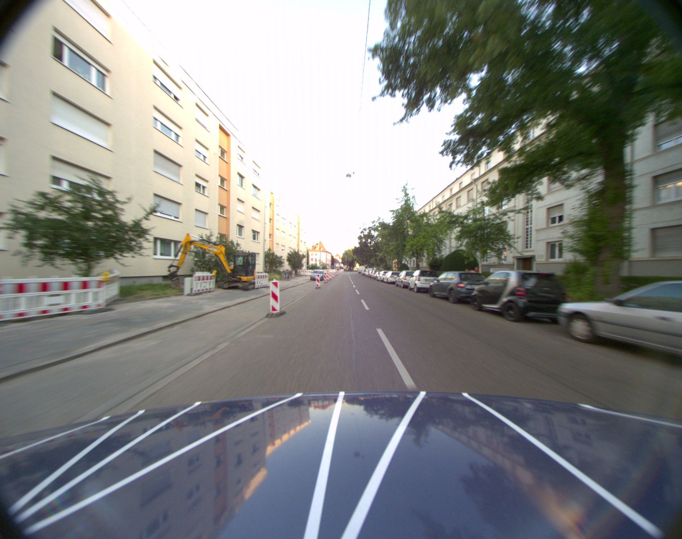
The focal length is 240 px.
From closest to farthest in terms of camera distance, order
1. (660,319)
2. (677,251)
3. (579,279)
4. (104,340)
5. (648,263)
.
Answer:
(660,319) → (104,340) → (579,279) → (677,251) → (648,263)

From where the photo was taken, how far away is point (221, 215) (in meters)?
23.1

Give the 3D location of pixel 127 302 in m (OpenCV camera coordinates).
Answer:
(-8.78, 1.22, 9.78)

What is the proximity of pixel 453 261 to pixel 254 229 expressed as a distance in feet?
77.8

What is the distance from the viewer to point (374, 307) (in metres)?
10.2

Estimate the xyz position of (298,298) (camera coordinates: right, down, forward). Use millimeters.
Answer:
(-2594, 1536, 14184)

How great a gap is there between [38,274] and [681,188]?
31.3 meters

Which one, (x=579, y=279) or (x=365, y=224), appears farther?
(x=365, y=224)

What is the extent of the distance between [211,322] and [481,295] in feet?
29.9

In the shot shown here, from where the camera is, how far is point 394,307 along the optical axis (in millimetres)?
9913

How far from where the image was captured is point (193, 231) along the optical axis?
739 inches

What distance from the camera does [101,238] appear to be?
892 centimetres

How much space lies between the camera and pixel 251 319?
321 inches

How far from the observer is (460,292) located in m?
10.3

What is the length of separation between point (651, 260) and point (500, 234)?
775 centimetres

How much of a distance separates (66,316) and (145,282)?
914 centimetres

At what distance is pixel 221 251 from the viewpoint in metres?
15.3

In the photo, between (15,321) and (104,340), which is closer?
(104,340)

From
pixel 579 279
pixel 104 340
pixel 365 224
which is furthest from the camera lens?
pixel 365 224

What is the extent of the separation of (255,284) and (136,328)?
1062 cm

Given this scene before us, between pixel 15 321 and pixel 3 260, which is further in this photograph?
pixel 3 260

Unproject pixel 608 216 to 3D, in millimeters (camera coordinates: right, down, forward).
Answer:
(9480, -1955, 8516)

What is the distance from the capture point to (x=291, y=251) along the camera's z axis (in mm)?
45776
